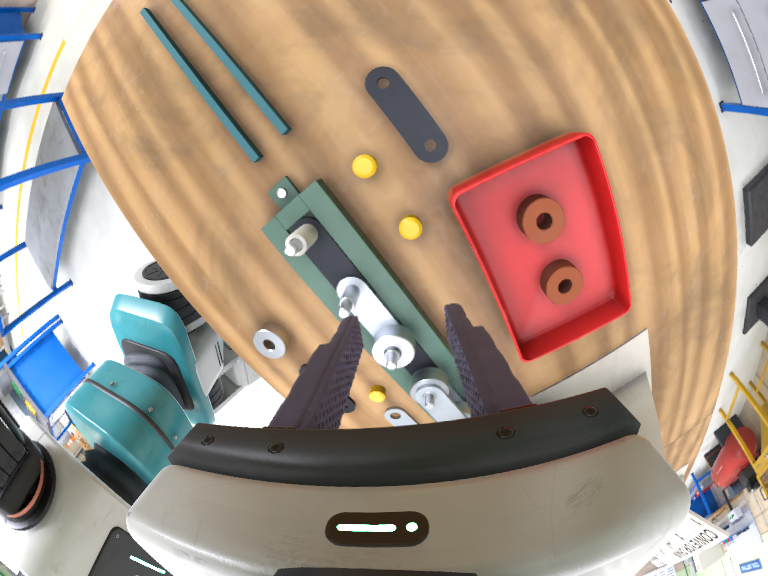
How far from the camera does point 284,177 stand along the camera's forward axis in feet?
0.788

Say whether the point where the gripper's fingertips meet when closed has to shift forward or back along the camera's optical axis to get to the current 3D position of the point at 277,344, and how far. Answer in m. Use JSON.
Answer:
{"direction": "forward", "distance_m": 0.103}

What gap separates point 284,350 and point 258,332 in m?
0.034

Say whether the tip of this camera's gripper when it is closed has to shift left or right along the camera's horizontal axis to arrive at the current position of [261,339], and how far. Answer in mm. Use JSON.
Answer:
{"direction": "left", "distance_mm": 147}

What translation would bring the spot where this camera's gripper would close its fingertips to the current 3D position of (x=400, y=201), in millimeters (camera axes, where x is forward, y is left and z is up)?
(40, -1, 99)

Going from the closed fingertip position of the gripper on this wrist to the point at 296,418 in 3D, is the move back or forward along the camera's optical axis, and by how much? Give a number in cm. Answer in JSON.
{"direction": "back", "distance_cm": 10.9}

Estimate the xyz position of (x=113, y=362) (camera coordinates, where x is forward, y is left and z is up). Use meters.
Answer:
(0.318, 0.409, -0.113)

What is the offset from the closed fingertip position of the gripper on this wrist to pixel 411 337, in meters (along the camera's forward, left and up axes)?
(0.065, -0.012, -0.019)

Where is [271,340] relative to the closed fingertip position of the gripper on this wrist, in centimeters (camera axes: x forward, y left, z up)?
(10.1, 13.4, -3.0)

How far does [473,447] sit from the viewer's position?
0.061 metres

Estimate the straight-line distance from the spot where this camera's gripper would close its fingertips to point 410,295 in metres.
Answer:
0.077

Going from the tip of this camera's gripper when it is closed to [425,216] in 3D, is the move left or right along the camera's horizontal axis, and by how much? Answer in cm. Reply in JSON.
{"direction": "right", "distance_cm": 2.2}

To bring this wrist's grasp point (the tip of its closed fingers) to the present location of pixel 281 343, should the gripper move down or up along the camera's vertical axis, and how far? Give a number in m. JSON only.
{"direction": "down", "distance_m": 0.033}

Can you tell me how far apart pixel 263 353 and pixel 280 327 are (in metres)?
0.039

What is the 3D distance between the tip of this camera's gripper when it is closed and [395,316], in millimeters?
74

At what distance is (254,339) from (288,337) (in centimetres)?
3.9

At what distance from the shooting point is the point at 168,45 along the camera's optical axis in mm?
174

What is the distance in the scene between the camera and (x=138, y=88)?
0.664 ft

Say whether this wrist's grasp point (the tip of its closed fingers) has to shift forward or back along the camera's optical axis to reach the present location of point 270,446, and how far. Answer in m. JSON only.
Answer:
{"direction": "back", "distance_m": 0.137}

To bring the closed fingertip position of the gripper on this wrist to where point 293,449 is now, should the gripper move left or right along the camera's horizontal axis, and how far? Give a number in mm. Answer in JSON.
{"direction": "left", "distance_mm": 36}
